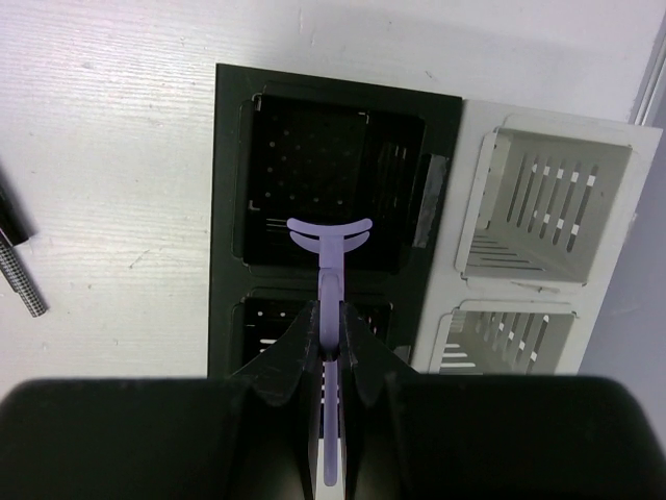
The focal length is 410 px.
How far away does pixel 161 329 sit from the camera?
333 millimetres

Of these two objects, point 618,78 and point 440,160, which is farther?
point 618,78

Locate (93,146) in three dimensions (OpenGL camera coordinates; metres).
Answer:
(-0.163, 0.070, -0.280)

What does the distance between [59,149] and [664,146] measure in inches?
19.32

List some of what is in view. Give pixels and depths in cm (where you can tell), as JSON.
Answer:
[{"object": "white compartment holder", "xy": [474, 155], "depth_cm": 18.9}, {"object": "black mesh holder", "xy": [231, 208]}]

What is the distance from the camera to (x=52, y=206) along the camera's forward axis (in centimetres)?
28.9

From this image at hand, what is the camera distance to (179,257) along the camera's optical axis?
315 millimetres

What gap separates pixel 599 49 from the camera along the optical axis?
1.015 ft

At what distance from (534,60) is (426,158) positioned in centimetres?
19.0

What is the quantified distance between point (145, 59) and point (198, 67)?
34 millimetres

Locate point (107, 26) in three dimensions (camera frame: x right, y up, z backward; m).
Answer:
(-0.141, 0.141, -0.258)

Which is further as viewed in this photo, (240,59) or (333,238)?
(240,59)

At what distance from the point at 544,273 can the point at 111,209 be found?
29.0cm

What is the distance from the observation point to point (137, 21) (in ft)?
0.851

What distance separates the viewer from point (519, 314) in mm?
273

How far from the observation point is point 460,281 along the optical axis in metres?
0.209

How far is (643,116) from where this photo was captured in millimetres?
346
